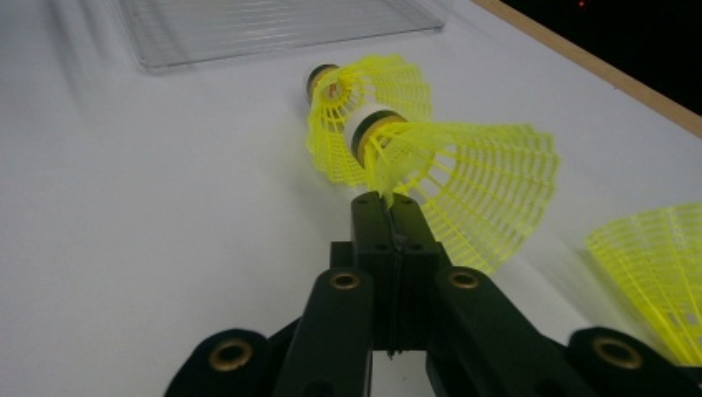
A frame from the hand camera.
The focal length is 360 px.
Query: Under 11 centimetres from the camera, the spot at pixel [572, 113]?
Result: No
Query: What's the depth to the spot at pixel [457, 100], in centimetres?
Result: 25.7
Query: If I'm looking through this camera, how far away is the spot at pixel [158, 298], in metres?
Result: 0.134
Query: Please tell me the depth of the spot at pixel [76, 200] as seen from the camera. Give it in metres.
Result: 0.155
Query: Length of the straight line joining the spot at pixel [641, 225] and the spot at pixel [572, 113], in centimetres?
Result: 15.8
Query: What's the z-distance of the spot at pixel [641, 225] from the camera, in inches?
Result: 5.7
